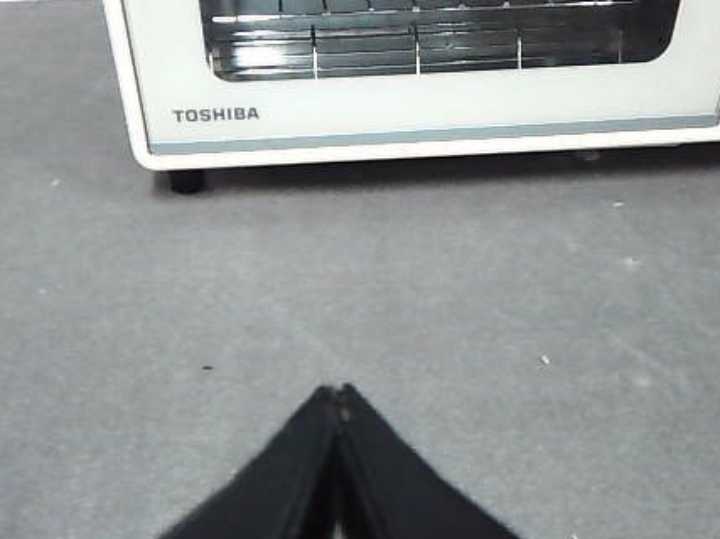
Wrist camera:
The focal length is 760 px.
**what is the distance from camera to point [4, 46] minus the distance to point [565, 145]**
Just about 21.3 cm.

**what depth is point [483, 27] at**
Estimated at 35.8 cm.

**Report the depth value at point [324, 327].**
I'd estimate 31.8 cm.

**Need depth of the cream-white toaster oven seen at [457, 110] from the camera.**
Maybe 37.8 cm.

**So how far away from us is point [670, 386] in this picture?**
I'd estimate 29.1 cm.

